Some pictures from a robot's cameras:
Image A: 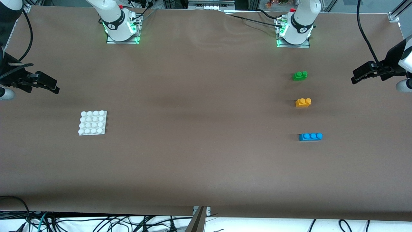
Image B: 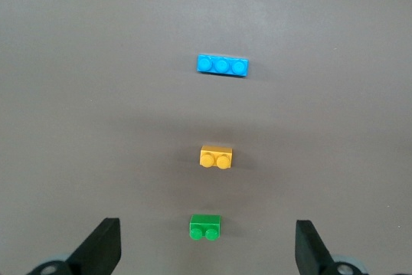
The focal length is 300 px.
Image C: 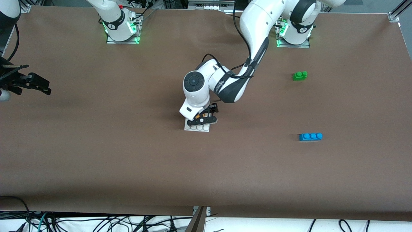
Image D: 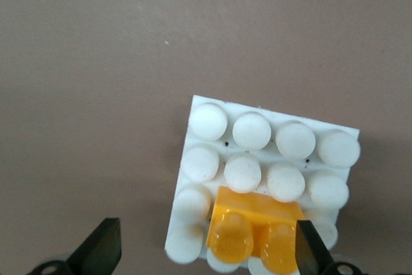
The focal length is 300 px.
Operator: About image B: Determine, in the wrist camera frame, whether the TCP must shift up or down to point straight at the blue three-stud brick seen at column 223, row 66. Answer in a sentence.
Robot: It has to go up to point at the blue three-stud brick seen at column 223, row 66.
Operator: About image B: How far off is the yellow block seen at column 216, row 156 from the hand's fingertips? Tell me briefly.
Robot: My estimate: 42.9 centimeters.
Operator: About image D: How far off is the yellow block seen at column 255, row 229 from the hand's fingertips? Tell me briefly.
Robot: Estimated at 4.3 centimeters.
